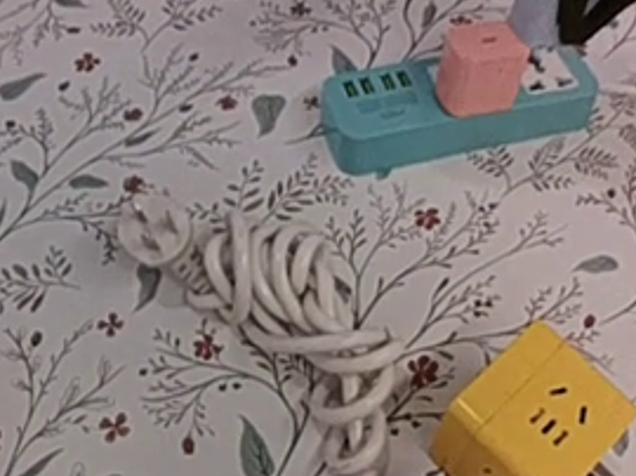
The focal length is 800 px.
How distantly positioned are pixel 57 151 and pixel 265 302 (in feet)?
0.577

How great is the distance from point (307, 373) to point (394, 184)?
0.122m

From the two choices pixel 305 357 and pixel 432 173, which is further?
pixel 432 173

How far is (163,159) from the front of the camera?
1.462ft

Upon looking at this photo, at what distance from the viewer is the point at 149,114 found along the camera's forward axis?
466 millimetres

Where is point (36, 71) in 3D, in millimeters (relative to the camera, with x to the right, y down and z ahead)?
(-178, -110, 489)

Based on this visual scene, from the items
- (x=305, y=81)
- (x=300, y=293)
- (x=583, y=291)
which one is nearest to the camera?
(x=300, y=293)

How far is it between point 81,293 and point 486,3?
330mm

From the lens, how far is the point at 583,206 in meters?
0.433

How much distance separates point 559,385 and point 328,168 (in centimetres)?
18.8

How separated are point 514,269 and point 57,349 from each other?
23.5 cm

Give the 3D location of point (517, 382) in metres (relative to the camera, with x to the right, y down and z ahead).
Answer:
(0.079, 0.055, 0.308)

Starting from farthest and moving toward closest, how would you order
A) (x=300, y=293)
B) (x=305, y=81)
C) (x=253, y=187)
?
(x=305, y=81) > (x=253, y=187) > (x=300, y=293)

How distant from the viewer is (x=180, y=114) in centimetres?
46.5

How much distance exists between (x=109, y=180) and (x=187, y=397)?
140mm

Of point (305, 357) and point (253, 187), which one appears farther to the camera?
point (253, 187)

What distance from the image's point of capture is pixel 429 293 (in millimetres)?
399

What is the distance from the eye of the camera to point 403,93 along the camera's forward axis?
43.4 centimetres

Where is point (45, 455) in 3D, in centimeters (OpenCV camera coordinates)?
(-12.5, 10.0, 34.4)

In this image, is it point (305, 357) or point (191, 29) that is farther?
point (191, 29)

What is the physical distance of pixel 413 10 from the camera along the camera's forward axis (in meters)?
0.521

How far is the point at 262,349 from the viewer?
14.90 inches

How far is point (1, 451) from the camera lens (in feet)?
1.133
